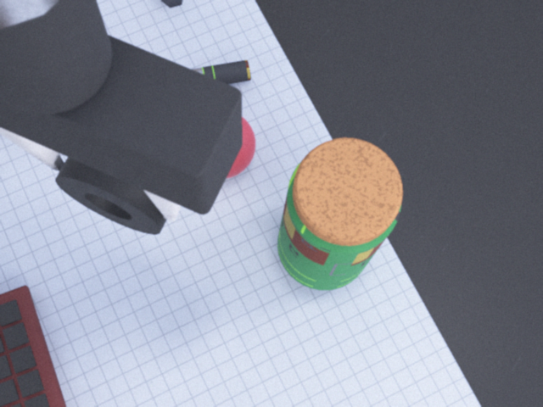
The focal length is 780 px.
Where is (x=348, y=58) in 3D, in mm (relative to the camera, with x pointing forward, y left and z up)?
(1737, -171, 322)

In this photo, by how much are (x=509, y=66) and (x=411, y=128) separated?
0.278 meters

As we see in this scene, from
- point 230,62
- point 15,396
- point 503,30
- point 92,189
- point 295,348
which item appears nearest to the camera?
point 92,189

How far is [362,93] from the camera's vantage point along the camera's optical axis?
1713 mm

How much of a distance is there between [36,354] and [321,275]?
0.225m

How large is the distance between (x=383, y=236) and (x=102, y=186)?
0.606 ft

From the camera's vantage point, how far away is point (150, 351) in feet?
2.001

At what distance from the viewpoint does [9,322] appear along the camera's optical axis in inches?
23.42

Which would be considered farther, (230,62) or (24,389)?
(230,62)

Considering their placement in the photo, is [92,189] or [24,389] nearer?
[92,189]

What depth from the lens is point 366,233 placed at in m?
0.488

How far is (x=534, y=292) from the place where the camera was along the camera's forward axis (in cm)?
159.6

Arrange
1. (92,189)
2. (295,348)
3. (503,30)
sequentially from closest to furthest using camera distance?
1. (92,189)
2. (295,348)
3. (503,30)

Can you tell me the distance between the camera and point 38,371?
587mm

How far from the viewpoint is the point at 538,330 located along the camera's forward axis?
5.161 ft

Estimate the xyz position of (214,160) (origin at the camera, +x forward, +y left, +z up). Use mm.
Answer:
(309, 23, 17)

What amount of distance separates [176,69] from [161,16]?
407 millimetres

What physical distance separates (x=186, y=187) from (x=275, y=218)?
1.088 feet

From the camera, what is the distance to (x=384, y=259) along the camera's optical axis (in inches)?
25.22

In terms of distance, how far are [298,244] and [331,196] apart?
57 millimetres

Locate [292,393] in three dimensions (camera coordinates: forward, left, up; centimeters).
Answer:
(60.5, -1.6, -14.7)

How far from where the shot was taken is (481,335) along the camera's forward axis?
156.5 centimetres
